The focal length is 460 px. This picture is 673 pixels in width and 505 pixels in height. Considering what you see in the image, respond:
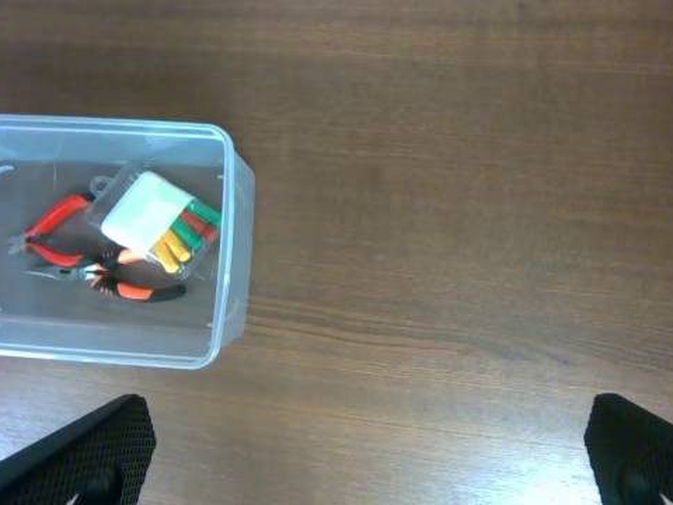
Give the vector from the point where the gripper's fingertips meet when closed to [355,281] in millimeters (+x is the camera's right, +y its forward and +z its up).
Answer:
(13, 337, 7)

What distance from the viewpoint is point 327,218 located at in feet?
1.439

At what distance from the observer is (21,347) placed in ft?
1.230

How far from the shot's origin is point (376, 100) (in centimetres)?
43.9

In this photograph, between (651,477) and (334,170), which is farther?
(334,170)

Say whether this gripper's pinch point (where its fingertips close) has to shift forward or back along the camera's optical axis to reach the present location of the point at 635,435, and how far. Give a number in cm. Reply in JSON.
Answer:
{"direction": "back", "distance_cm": 2.0}

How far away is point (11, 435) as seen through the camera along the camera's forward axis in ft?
1.538

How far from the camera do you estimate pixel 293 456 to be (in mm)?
432

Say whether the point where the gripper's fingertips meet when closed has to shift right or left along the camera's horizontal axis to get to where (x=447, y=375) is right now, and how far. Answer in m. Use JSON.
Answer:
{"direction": "right", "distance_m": 0.098}

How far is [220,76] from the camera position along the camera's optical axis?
0.460 m

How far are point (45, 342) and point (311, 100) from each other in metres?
0.331

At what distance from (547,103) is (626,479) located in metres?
0.413

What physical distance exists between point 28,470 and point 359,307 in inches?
14.61

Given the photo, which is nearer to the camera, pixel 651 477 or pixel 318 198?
pixel 651 477

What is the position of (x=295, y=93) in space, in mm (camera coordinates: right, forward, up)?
(-40, 449, 156)

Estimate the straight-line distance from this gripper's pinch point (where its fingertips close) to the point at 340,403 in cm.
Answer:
35.1

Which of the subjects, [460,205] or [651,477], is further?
[460,205]

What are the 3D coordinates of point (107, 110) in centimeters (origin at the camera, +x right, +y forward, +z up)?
(-23.2, 47.3, 14.5)

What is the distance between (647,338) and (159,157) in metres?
0.480

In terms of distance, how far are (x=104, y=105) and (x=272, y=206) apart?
205mm

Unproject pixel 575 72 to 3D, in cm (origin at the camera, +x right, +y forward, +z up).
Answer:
(22.7, 41.6, 17.1)

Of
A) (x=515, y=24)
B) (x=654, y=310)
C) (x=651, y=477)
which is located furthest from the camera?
(x=515, y=24)

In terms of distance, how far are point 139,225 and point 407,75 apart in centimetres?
28.6

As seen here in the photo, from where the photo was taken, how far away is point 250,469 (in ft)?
1.433

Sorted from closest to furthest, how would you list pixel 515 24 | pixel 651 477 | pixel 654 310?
1. pixel 651 477
2. pixel 654 310
3. pixel 515 24

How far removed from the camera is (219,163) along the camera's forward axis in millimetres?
439

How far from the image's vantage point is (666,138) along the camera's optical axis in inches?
15.83
